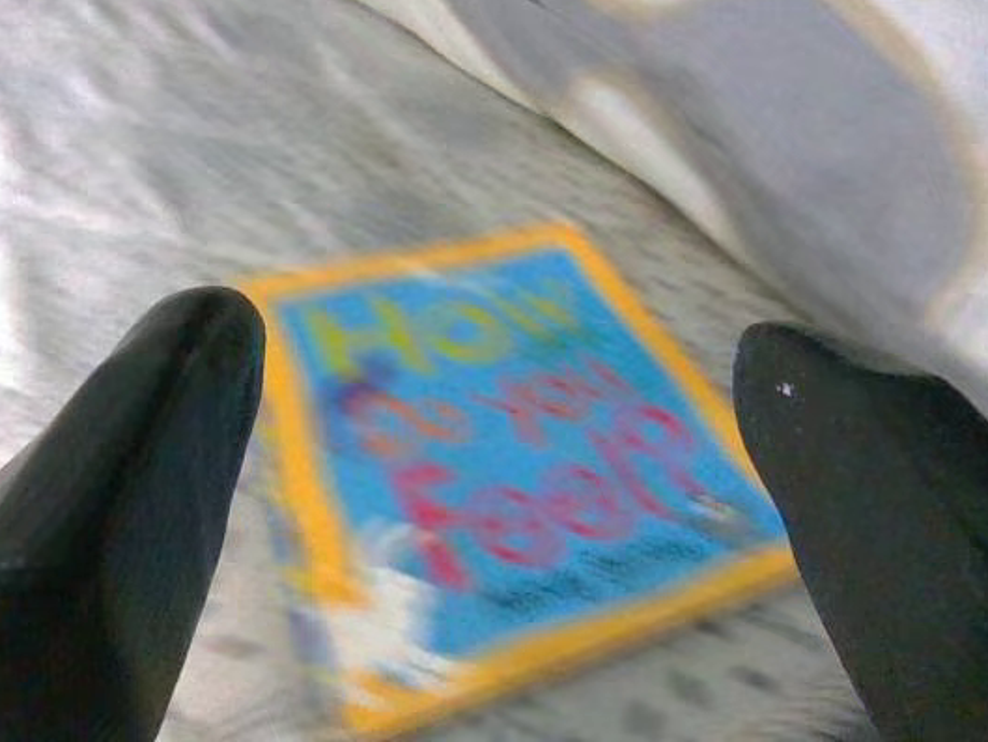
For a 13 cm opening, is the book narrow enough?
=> no
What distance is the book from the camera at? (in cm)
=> 25.5
